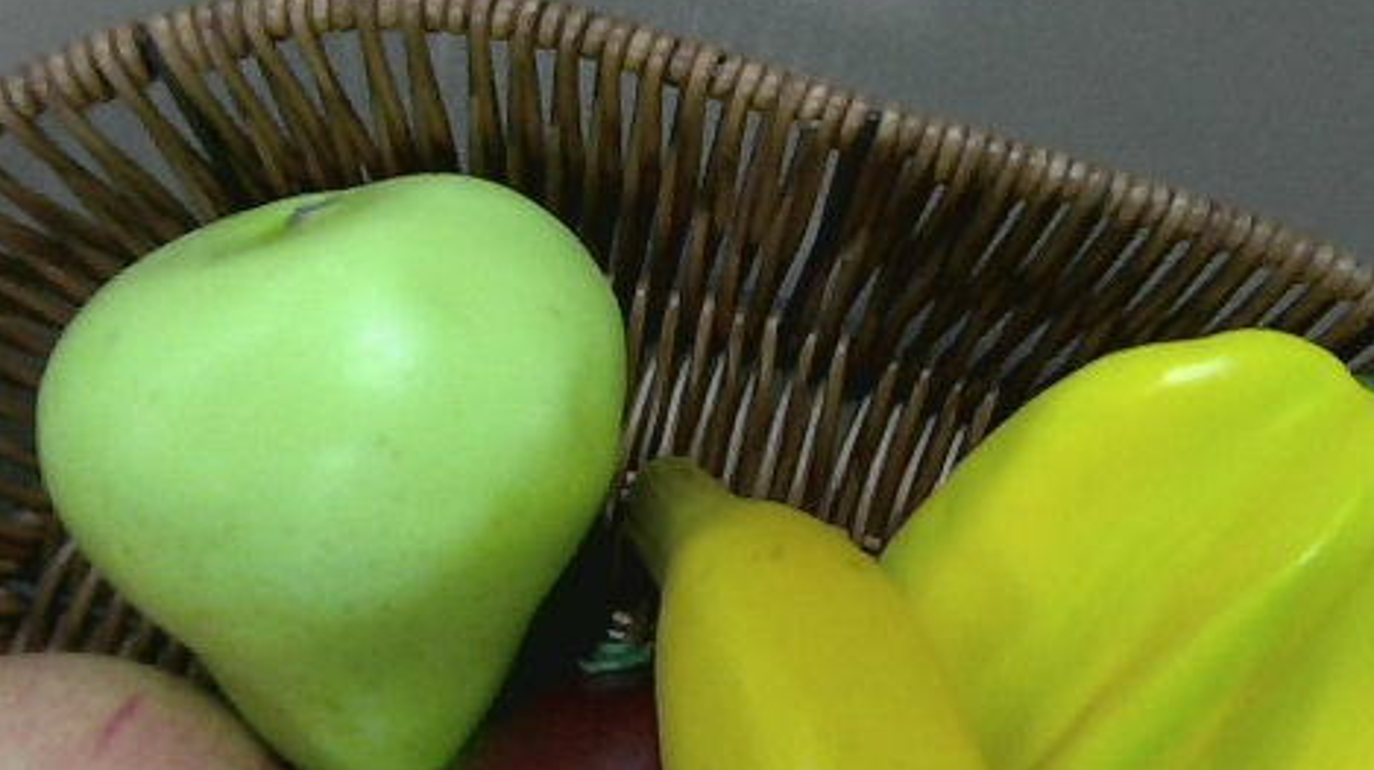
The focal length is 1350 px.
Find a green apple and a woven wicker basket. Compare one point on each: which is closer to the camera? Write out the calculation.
Green apple: at (329, 423), depth ≈ 15.9 cm
Woven wicker basket: at (848, 276), depth ≈ 21.5 cm
Compare the depths: 15.9 < 21.5
Answer: green apple
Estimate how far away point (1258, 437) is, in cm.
17.2
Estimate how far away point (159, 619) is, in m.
0.172
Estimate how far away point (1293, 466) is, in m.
0.168
